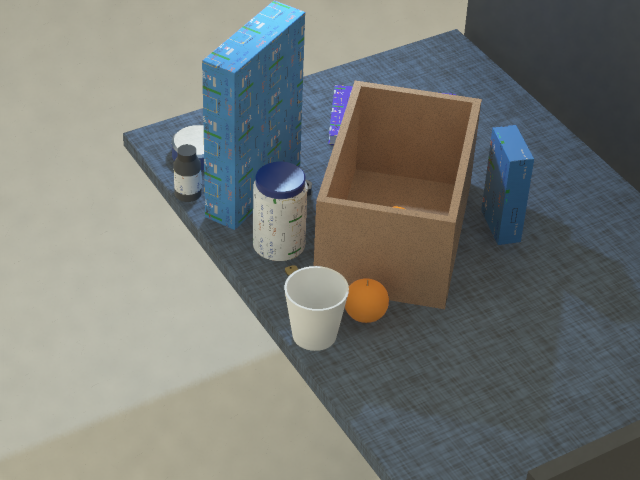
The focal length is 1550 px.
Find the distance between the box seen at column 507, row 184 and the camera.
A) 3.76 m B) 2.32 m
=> B)
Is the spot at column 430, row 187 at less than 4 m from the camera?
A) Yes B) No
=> A)
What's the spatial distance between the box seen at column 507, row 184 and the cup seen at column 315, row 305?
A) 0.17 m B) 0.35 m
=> B)
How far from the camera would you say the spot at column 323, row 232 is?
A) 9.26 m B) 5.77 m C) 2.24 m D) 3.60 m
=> C)
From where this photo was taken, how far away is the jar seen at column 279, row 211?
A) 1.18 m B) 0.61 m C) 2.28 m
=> C)
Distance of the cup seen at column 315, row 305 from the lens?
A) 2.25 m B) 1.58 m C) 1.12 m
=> A)
